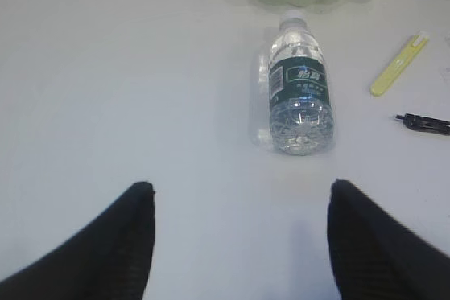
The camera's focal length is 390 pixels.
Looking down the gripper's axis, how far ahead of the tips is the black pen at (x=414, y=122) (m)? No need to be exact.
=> 0.28
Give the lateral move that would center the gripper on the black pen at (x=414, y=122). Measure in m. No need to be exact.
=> 0.19 right
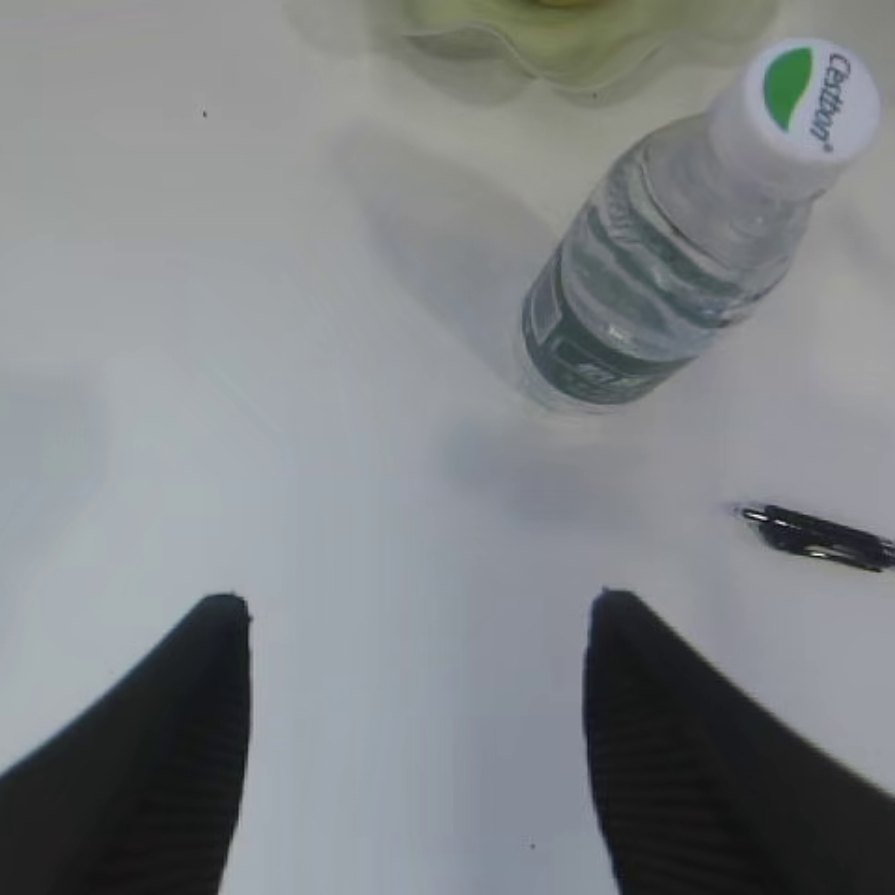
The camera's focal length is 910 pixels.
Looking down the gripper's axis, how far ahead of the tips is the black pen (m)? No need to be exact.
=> 0.21
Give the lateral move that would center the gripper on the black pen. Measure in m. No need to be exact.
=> 0.14 right
